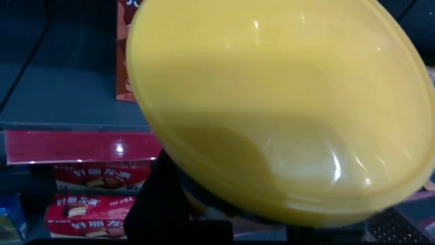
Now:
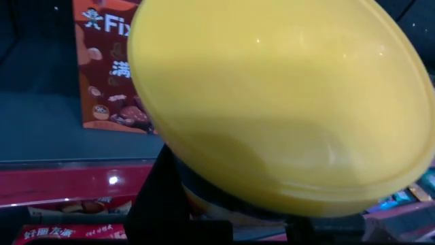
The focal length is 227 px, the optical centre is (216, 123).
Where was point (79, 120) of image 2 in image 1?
[112, 92]
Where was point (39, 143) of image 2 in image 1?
[80, 111]
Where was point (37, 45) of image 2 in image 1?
[68, 28]
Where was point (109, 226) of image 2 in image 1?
[130, 198]
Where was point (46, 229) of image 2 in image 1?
[75, 198]
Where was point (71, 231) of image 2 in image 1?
[96, 201]
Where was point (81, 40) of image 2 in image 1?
[122, 17]
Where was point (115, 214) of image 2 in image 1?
[133, 190]
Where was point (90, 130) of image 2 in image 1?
[121, 102]
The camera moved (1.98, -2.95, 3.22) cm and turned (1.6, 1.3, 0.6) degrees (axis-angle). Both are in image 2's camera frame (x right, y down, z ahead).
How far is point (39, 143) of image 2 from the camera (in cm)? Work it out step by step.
Match in image 1: (80, 111)
Lens distortion: small
Without the rotation = (80, 111) rotated by (-1.6, -1.3, -0.6) degrees = (73, 119)
Disparity in x = 73 - 39 = 34 px
Pixels from centre = 73 - 216 = -143 px
Depth = (focal length × move right - pixels from centre × move ahead) / disparity = (227 × 1.98 - (-143) × 3.22) / 34 = (449.46 - (-460.46)) / 34 = 909.92 / 34 = 26.8 cm
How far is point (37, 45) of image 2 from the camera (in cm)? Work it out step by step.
Match in image 1: (68, 28)
Lens distortion: small
Without the rotation = (68, 28) rotated by (-1.6, -1.3, -0.6) degrees = (61, 36)
Disparity in x = 61 - 37 = 24 px
Pixels from centre = 61 - 216 = -155 px
Depth = (focal length × move right - pixels from centre × move ahead) / disparity = (227 × 1.98 - (-155) × 3.22) / 24 = (449.46 - (-499.1)) / 24 = 948.56 / 24 = 39.5 cm
